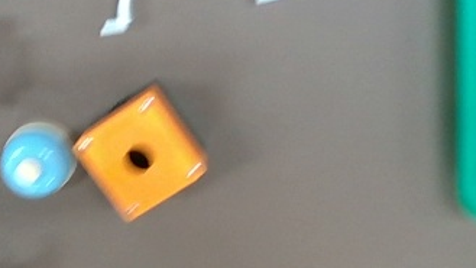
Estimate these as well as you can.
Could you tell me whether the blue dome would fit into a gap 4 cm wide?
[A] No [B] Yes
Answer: A
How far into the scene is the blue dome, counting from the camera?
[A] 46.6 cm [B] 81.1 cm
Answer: A
